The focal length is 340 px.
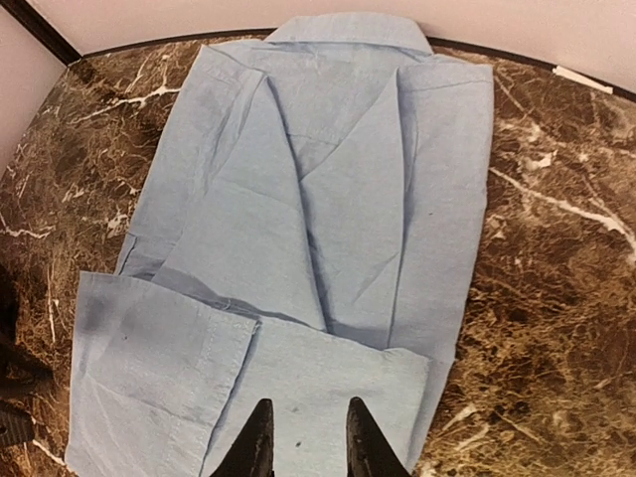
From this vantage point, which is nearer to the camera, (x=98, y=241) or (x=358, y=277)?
(x=358, y=277)

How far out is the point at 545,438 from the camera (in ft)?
0.482

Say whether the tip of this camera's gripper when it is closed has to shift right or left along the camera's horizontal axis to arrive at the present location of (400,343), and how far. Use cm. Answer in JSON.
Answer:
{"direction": "right", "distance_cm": 5.1}

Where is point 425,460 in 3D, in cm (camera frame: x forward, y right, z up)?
(16.4, 6.9, -13.1)

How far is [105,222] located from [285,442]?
0.850ft

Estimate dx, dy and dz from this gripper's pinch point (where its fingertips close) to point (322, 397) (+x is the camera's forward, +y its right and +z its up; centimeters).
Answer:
(8.5, 0.7, -3.7)

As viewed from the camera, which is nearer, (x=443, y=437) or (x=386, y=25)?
(x=443, y=437)

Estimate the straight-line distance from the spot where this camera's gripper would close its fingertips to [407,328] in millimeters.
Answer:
106

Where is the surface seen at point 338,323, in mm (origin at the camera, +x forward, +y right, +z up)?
(194, 17, -49)

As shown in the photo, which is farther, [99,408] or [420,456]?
[99,408]

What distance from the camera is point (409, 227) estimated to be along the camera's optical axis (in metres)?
0.205

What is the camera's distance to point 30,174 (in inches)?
15.15

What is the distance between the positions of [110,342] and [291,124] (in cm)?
21.9

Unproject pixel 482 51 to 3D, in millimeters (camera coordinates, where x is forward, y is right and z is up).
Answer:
(247, 156, 169)

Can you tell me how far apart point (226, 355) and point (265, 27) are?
1.146ft

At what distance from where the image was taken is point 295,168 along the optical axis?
0.766ft

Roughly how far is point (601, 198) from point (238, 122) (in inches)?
11.39

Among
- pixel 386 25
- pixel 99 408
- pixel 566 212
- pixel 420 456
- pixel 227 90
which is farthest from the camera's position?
pixel 227 90

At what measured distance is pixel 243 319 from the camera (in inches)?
8.25

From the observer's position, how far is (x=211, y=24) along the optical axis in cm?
36.2

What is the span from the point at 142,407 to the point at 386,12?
401 millimetres

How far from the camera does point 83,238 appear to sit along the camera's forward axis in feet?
0.974

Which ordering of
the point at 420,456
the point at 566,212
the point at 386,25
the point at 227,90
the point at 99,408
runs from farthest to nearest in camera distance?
the point at 227,90, the point at 386,25, the point at 99,408, the point at 566,212, the point at 420,456

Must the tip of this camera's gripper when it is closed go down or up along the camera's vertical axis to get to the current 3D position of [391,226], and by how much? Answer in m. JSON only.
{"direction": "up", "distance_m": 0.060}

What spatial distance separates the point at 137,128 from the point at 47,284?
20.0 cm

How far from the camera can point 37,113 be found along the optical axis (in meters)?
0.456

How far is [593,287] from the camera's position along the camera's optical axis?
166 mm
